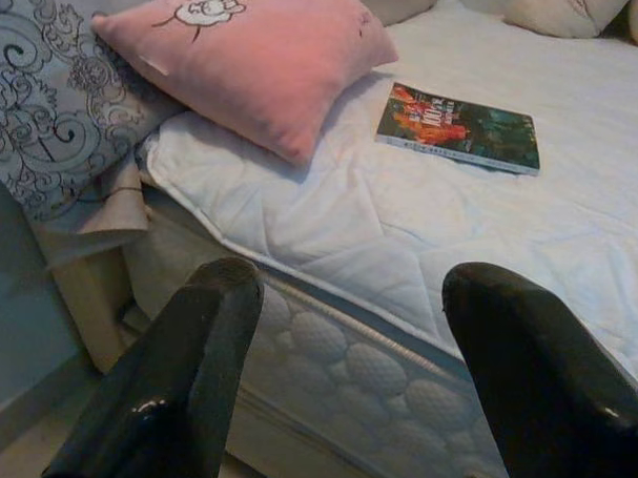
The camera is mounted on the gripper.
1. Depth of the point at (512, 56) from the viewer?
88.3cm
2. Depth of the point at (145, 18) from the viewer?
45.1cm
3. Depth of the point at (131, 220) from the viewer?
50.3cm
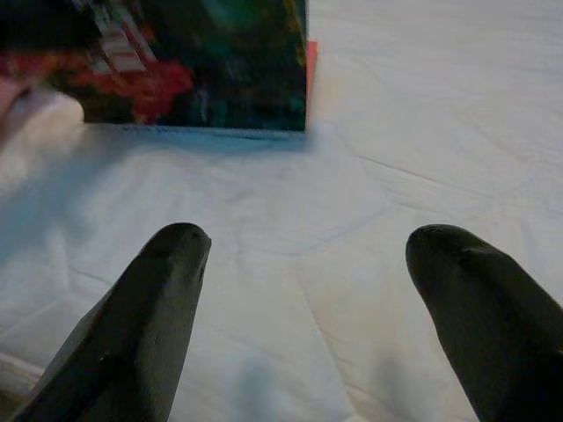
4. Depth of the point at (281, 234) from the viewer?
21.2cm
5. Depth of the point at (383, 163) from the viewer?
24.4cm
6. Depth of the point at (133, 172) from the viewer?
24.4cm
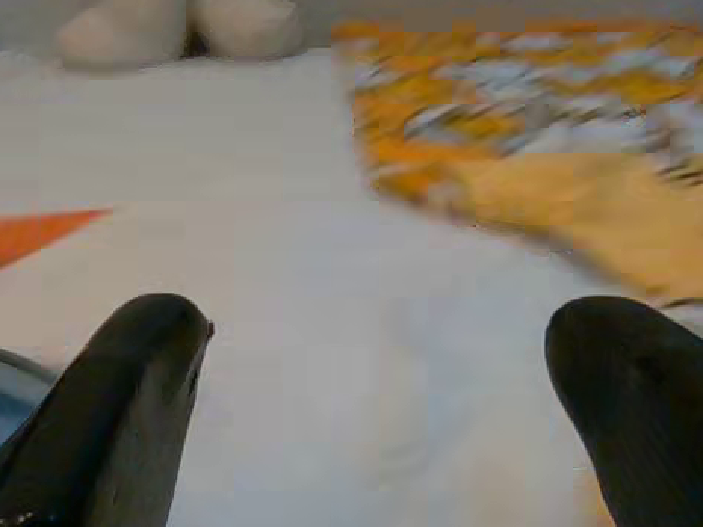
7. Depth of the point at (590, 266) from the viewer?
46.0cm
8. Depth of the point at (40, 249) from the viewer?
51.3cm
9. Depth of the point at (52, 399) from the viewer?
7.0cm
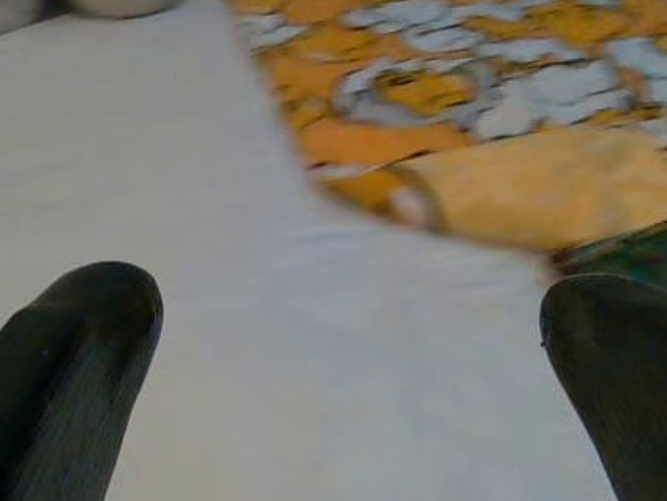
10. Depth of the point at (664, 296) from the viewer?
8.8cm
11. Depth of the point at (659, 168) from the viewer?
46.1cm
12. Depth of the point at (245, 378) from the viewer?
36.1cm
